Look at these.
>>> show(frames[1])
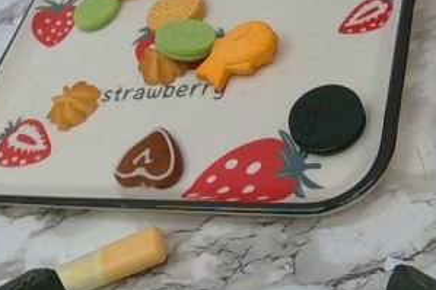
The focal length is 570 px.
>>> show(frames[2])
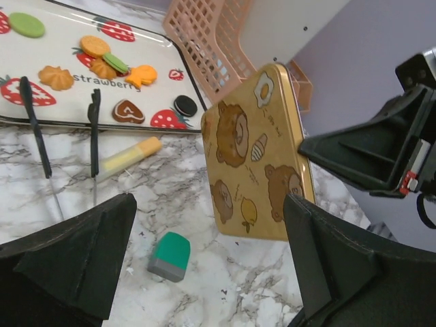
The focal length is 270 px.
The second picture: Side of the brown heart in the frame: left.
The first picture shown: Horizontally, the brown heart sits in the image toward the left.
